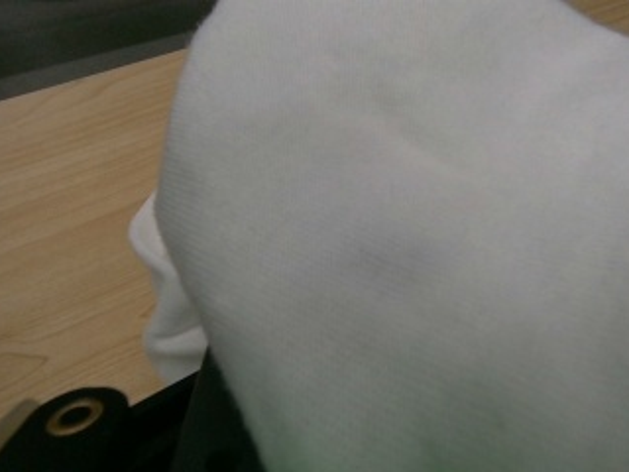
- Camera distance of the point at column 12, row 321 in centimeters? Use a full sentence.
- The image puts the point at column 12, row 321 at a depth of 18.8 cm.
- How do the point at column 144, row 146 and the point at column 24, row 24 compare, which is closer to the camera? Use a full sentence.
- Of the two, the point at column 144, row 146 and the point at column 24, row 24, the one nearest the camera is the point at column 144, row 146.
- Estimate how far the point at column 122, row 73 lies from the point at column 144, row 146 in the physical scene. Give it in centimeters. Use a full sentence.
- As the crow flies, the point at column 144, row 146 to the point at column 122, row 73 is 7.8 cm.
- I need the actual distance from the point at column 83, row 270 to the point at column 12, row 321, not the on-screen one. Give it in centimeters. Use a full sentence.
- Taking depth into account, the point at column 83, row 270 and the point at column 12, row 321 are 3.3 cm apart.
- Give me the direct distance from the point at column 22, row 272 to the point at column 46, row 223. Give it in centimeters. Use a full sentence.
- The distance of the point at column 22, row 272 from the point at column 46, row 223 is about 2.8 cm.
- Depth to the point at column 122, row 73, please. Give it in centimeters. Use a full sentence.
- In camera coordinates, the point at column 122, row 73 has a depth of 29.4 cm.
